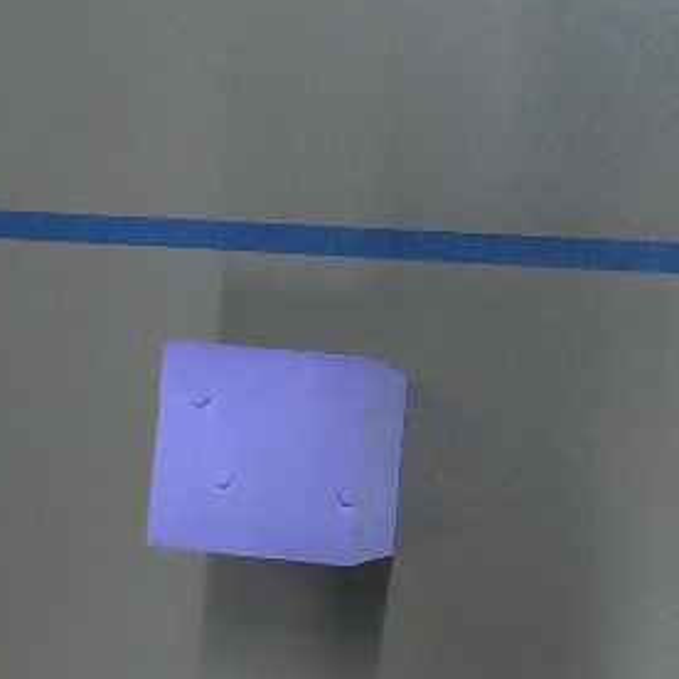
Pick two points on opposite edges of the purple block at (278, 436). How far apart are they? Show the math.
Real size ≈ 5.9 cm
Opposite edges: (268, 556), (287, 350)
Size in the image = √((287 − 268)² + (556 − 350)²) = 207 px
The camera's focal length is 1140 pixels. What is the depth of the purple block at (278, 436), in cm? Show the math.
Depth = focal length × real size ÷ size in the image = 1140 × 5.9 ÷ 207 = 32.5 cm
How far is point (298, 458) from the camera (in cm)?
32.5
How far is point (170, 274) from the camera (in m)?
0.394
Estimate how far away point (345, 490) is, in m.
0.323
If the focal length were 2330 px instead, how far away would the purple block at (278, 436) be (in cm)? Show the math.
Depth = focal length × real size ÷ size in the image = 2330 × 5.9 ÷ 207 = 66.4 cm
